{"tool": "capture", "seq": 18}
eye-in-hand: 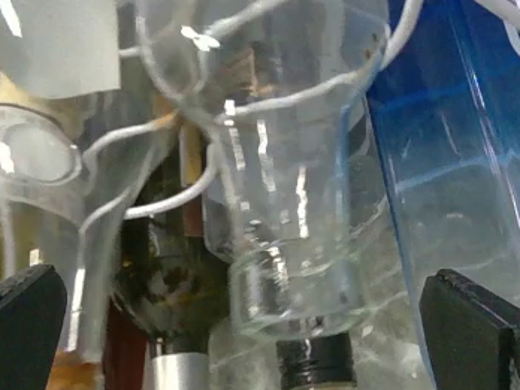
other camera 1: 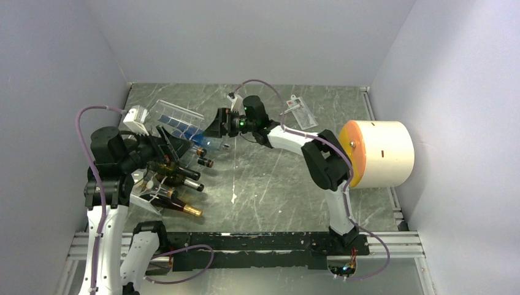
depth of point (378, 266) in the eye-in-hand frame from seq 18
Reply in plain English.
Roughly 30.0 cm from the viewpoint.
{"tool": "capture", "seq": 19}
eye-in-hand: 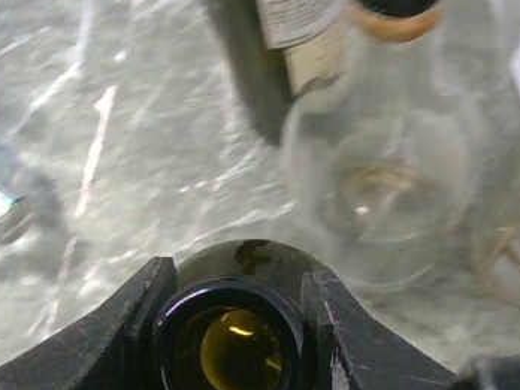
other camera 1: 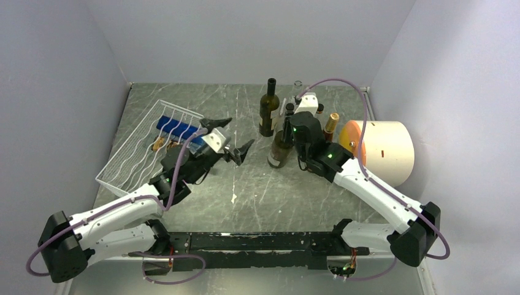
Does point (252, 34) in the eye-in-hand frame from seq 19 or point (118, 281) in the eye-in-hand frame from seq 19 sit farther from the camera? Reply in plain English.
Point (118, 281) in the eye-in-hand frame from seq 19, it's more distant.
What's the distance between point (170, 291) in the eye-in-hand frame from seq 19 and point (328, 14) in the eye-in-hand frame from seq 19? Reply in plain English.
Estimated: 20.3 cm.
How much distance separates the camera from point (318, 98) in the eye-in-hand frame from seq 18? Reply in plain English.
It's about 19.8 cm away.
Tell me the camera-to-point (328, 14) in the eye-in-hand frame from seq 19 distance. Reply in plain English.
Estimated at 30.0 cm.
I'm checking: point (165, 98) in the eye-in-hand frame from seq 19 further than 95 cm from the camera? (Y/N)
N
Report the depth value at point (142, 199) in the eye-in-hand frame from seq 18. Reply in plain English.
I'd estimate 27.0 cm.
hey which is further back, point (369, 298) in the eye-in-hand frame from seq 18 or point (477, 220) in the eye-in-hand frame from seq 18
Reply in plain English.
It's point (369, 298) in the eye-in-hand frame from seq 18.
